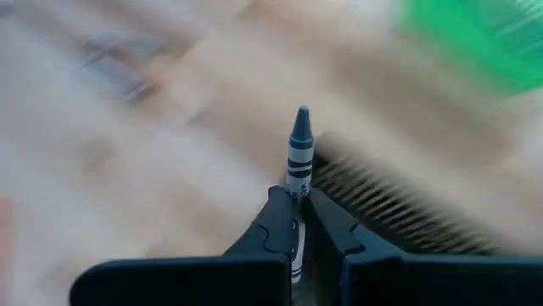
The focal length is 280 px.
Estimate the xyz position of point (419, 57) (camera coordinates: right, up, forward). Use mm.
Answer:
(138, 92, 265)

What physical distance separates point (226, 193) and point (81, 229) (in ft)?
0.451

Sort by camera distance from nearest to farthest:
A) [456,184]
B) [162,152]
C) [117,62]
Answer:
[456,184]
[162,152]
[117,62]

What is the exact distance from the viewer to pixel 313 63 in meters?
0.272

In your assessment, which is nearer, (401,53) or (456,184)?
(456,184)

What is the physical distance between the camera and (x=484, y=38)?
10.40 inches

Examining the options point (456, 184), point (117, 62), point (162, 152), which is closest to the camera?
point (456, 184)

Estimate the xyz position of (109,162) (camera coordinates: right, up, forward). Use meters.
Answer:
(-0.161, -0.010, 0.262)

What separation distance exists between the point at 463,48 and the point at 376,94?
9.8cm

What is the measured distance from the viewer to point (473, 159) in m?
0.238

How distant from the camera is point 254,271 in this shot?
1.35 inches

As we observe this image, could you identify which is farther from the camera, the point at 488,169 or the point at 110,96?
the point at 110,96

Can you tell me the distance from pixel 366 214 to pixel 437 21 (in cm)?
20.5

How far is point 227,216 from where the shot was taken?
24.2cm

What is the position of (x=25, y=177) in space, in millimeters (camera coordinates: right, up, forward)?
(-245, -24, 265)

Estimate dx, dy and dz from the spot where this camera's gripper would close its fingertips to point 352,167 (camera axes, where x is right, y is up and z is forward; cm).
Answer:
(5.6, 0.5, 13.5)

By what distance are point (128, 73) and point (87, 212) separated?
144 mm

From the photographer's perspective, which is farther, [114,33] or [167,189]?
[114,33]

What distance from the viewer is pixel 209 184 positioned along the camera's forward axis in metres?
0.250

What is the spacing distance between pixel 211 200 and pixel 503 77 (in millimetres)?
291

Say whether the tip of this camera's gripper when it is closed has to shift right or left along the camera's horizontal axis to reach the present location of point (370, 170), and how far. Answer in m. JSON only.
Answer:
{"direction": "right", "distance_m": 0.072}

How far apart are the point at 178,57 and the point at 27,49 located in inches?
6.92

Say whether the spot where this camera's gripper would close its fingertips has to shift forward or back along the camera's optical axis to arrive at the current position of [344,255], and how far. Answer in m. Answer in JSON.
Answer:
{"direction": "back", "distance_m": 0.050}

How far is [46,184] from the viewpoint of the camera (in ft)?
0.857

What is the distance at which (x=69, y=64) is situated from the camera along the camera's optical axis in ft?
0.962

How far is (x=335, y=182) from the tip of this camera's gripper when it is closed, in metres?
0.139

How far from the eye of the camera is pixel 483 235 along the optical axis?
0.222 metres
